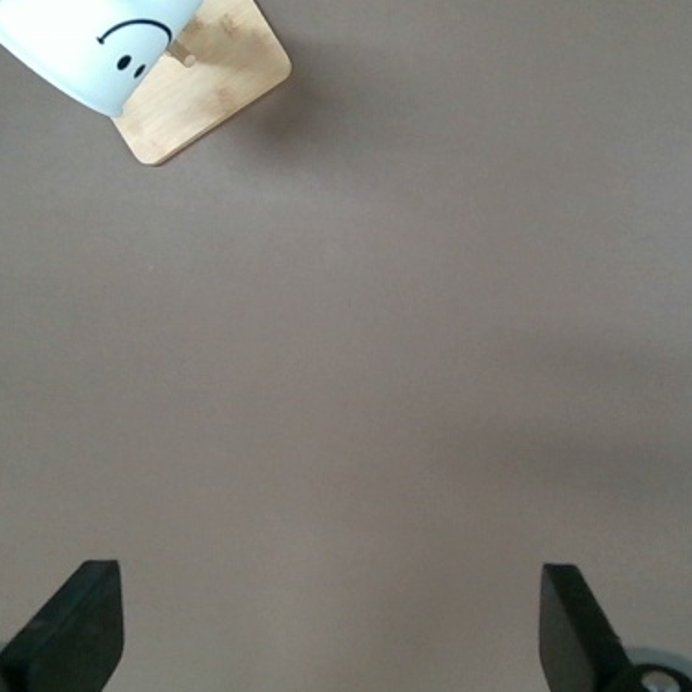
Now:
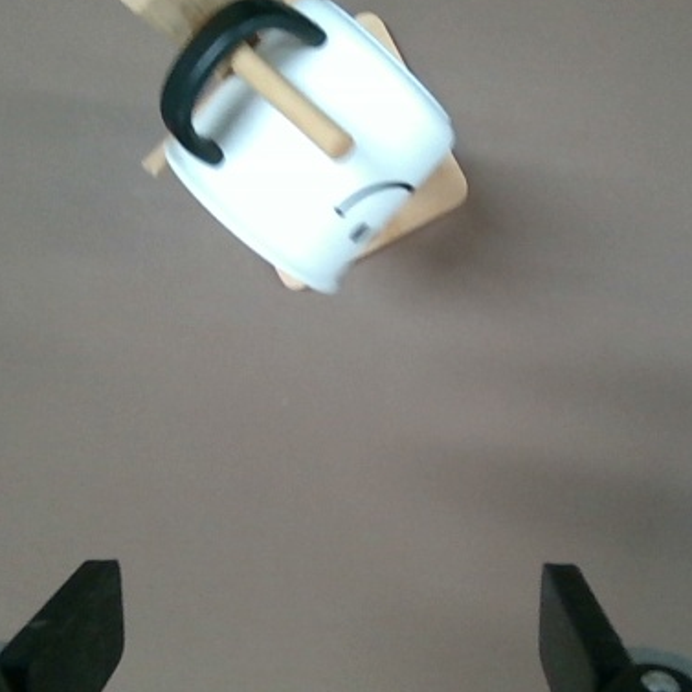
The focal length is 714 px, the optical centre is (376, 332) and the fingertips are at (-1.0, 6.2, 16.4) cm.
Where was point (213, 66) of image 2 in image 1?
out of view
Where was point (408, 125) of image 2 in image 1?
out of view
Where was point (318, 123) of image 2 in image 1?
out of view
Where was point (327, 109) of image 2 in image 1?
out of view
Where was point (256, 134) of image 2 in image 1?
out of view
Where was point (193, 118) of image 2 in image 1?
out of view
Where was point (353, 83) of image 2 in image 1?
out of view
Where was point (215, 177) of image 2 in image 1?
[3, 11]
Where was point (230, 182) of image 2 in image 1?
[15, 15]
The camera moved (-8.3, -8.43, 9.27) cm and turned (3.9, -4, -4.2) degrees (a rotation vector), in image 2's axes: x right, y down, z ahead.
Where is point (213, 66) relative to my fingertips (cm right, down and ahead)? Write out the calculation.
Match in image 1: out of view, so can't triangulate
Estimated depth ≈ 23.7 cm
Right of the camera = (x - centre x) × depth / focal length = (213 - 376) × 23.7 / 714 = -5.4 cm
Down from the camera = (y - centre y) × depth / focal length = (66 - 332) × 23.7 / 714 = -8.8 cm
From the fingertips = (right, down, depth) - fingertips = (-5.4, -8.8, 23.7) - (-1.0, 6.2, 16.4) = (-4.4, -15.0, 7.3) cm
Would closing now pinch that exact spot? no
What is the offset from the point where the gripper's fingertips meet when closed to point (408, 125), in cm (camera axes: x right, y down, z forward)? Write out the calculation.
Match in image 1: out of view, so can't triangulate
Estimated depth ≈ 26.8 cm
Right of the camera = (x - centre x) × depth / focal length = (408 - 376) × 26.8 / 714 = 1.2 cm
Down from the camera = (y - centre y) × depth / focal length = (125 - 332) × 26.8 / 714 = -7.8 cm
From the fingertips = (right, down, depth) - fingertips = (1.2, -7.8, 26.8) - (-1.0, 6.2, 16.4) = (2.2, -14.0, 10.4) cm
Would closing now pinch that exact spot? no
